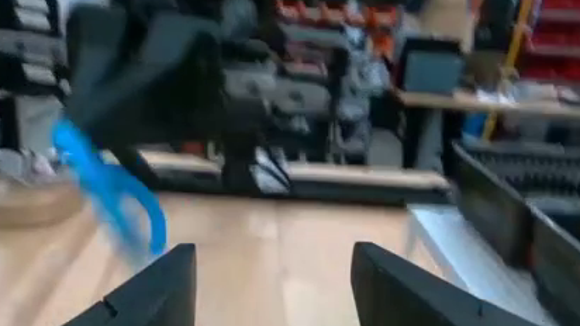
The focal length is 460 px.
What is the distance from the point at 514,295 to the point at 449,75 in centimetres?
227.5

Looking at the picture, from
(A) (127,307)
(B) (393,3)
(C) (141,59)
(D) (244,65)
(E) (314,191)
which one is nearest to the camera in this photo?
(A) (127,307)

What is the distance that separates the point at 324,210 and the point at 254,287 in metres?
0.249

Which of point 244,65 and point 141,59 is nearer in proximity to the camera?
point 141,59

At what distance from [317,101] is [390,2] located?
234.3cm

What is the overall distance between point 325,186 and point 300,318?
340 millimetres

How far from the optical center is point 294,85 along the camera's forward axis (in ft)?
0.722

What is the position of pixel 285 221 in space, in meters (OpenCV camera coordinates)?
(-0.009, 0.085, 0.662)

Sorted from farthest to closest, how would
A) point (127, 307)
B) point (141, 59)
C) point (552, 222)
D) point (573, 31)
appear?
point (573, 31), point (552, 222), point (141, 59), point (127, 307)

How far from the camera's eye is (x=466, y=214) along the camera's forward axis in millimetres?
364

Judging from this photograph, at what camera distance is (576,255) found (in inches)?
8.96

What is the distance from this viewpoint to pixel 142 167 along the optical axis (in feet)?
2.290

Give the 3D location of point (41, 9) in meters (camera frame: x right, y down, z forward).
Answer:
(-0.124, -0.077, 0.215)

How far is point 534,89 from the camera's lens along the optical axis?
9.427 ft

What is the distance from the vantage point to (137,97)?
171 millimetres

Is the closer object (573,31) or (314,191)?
(314,191)

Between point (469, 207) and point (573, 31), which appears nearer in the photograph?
point (469, 207)

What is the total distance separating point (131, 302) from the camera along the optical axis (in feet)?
0.228

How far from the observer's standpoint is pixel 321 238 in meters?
0.622

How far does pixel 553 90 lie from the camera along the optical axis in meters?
2.883

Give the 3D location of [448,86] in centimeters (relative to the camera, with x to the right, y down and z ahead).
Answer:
(77.7, -38.0, 241.8)

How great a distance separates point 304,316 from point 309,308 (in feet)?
0.050

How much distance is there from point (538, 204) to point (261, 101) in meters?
0.169
